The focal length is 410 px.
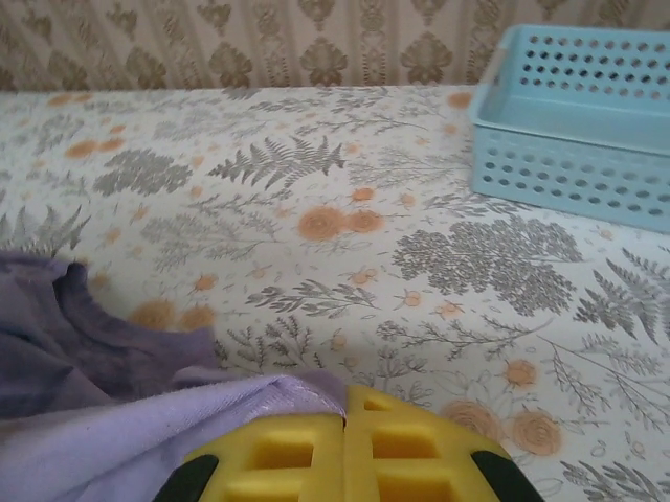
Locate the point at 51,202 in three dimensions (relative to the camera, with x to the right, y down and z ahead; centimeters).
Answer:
(-32.8, -5.6, 46.4)

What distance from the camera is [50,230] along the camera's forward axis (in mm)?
430

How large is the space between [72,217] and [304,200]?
255 mm

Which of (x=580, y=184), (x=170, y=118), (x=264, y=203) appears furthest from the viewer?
(x=170, y=118)

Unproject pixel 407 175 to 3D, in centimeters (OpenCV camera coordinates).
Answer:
(7.3, -7.9, 42.7)

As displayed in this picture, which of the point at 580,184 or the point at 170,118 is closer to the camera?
the point at 580,184

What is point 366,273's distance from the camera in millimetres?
348

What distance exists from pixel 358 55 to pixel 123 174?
0.34m

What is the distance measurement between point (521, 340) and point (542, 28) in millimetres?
352

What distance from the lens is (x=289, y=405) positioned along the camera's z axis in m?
0.08

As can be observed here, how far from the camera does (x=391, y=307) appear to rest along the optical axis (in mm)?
323

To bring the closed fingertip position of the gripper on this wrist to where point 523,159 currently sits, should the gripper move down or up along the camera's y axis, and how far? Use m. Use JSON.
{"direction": "up", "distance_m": 0.113}

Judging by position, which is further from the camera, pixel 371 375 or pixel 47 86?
pixel 47 86

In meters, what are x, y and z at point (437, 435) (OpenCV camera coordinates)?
(0.017, 0.031, 0.068)

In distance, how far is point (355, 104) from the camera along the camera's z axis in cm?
53.4

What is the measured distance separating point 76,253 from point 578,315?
0.45m

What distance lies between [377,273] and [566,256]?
158mm

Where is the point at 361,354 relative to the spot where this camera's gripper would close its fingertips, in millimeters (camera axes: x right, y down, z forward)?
(16, 40, 206)

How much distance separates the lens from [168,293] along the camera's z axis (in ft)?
1.17

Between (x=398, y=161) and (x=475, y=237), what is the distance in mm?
132

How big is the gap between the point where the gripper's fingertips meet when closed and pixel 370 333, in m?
0.22

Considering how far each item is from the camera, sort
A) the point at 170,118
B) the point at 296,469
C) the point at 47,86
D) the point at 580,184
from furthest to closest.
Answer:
1. the point at 47,86
2. the point at 170,118
3. the point at 580,184
4. the point at 296,469

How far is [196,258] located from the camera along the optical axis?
1.248ft

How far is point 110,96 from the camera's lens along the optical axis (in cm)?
62.8

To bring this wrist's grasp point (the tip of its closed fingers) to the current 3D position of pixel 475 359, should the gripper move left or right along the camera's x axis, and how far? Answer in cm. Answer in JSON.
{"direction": "right", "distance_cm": 9.6}

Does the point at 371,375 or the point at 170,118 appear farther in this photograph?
the point at 170,118

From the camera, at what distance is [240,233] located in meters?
0.40
